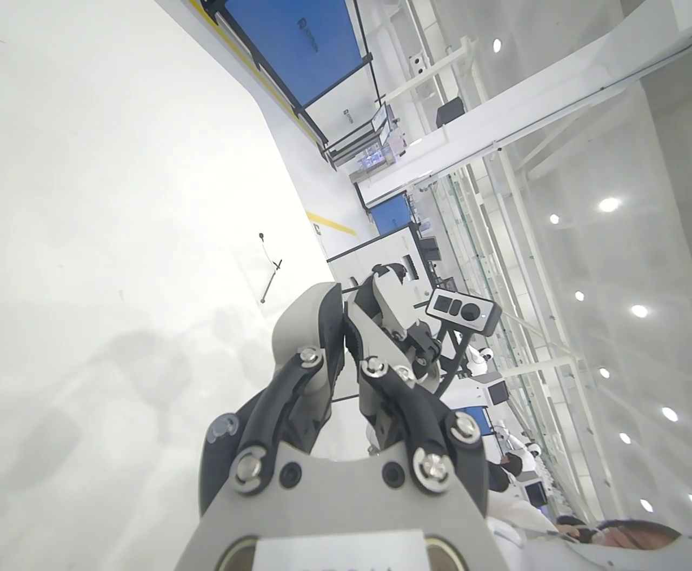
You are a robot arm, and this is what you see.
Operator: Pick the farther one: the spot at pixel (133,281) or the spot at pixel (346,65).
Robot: That would be the spot at pixel (346,65).
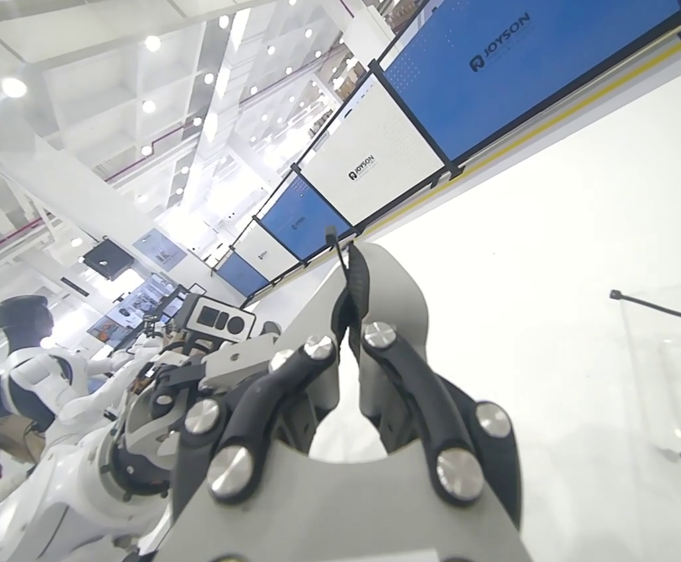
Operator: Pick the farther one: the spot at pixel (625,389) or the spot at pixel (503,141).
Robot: That would be the spot at pixel (503,141).
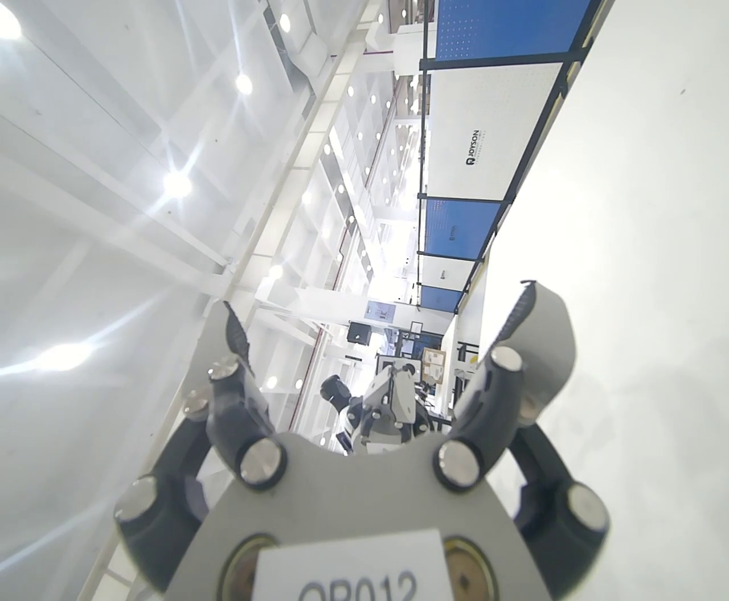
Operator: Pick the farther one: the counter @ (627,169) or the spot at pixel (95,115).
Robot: That would be the spot at pixel (95,115).
